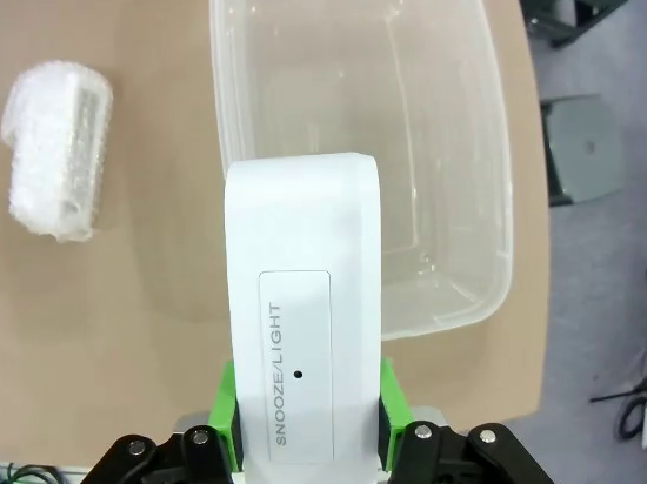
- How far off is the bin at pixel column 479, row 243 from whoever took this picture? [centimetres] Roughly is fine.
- About 36 centimetres.
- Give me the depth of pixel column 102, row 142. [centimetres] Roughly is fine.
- Approximately 35 centimetres.
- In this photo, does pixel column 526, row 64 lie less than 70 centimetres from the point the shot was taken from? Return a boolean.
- True
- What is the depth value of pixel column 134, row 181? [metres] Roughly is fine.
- It's about 0.38 metres away.
